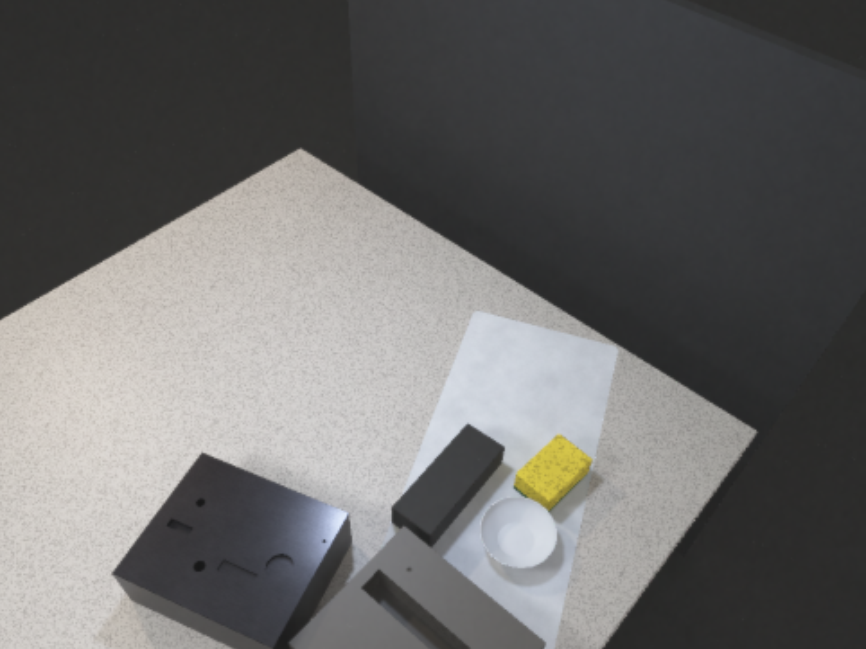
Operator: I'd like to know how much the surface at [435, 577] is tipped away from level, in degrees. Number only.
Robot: 0
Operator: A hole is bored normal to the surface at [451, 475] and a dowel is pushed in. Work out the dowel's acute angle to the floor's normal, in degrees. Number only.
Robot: 0
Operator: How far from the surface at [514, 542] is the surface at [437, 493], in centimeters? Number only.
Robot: 11
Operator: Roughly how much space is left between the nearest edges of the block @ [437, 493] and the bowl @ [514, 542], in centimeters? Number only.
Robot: 3
